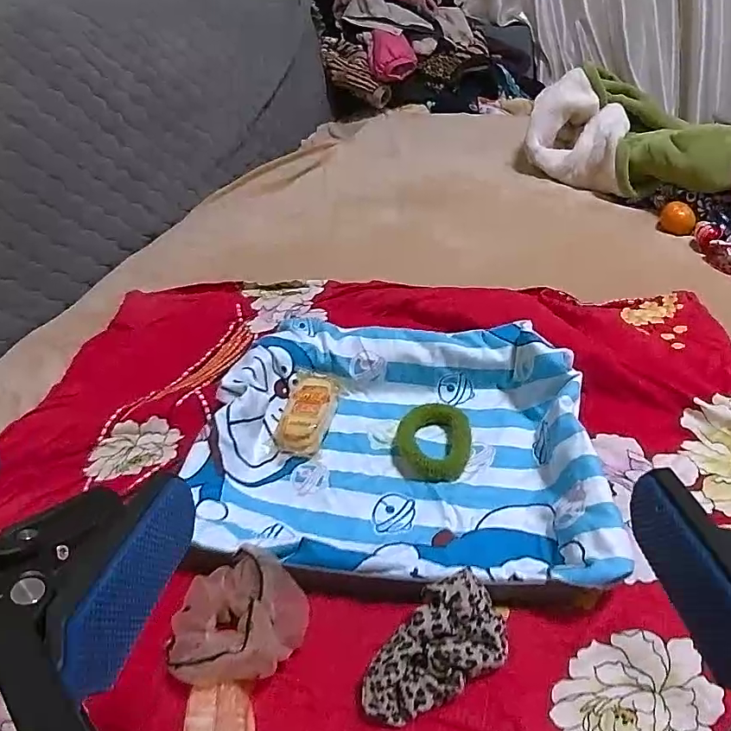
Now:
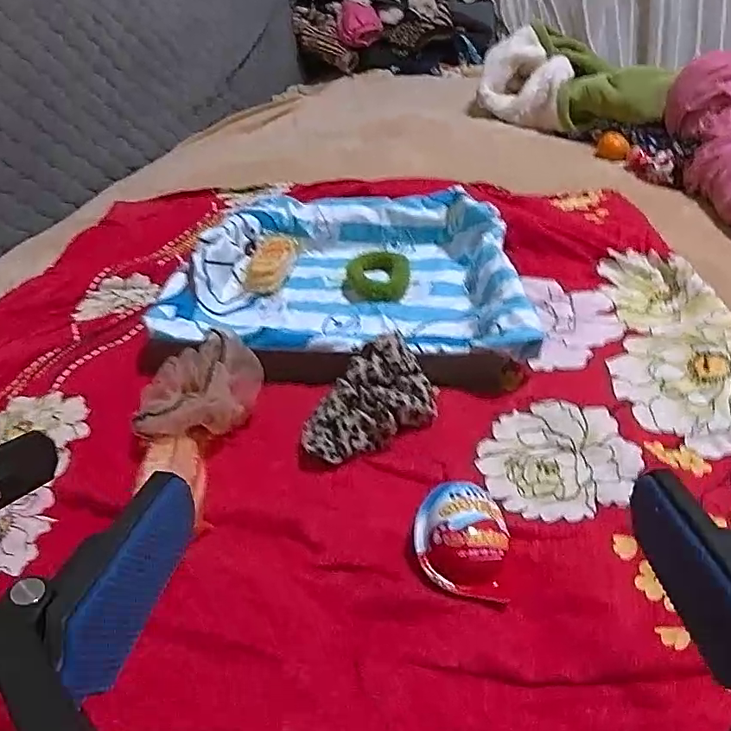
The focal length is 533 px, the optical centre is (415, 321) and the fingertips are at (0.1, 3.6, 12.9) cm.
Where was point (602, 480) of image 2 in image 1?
[680, 730]
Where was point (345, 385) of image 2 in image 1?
[407, 641]
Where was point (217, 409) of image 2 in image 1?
[261, 661]
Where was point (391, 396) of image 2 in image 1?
[461, 655]
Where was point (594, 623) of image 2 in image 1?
out of view
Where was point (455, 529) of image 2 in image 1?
out of view
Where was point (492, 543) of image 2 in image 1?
out of view
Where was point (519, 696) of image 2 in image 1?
out of view
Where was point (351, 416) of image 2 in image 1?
[416, 679]
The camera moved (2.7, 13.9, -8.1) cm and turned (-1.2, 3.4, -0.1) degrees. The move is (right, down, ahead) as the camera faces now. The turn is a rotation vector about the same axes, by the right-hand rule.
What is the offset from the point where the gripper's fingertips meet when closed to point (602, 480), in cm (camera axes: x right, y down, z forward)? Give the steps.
Same point in image 1: (680, 730)
Lens distortion: too large to triangulate
Estimated depth ≈ 31.5 cm
Right of the camera ≈ 12.0 cm
Down from the camera ≈ 10.2 cm
Offset = (right, down, depth) - fingertips = (12.0, 10.2, 31.5) - (0.1, 3.6, 12.9) = (11.9, 6.6, 18.6) cm
Would the fingertips close on that exact spot? no
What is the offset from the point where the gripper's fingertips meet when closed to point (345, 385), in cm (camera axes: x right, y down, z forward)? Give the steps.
Same point in image 1: (407, 641)
Lens distortion: too large to triangulate
Estimated depth ≈ 35.6 cm
Right of the camera = (x - centre x) × depth / focal length = (345 - 415) × 35.6 / 533 = -4.7 cm
Down from the camera = (y - centre y) × depth / focal length = (385 - 321) × 35.6 / 533 = 4.3 cm
Offset = (right, down, depth) - fingertips = (-4.7, 4.3, 35.6) - (0.1, 3.6, 12.9) = (-4.8, 0.7, 22.7) cm
Would the fingertips close on that exact spot? no
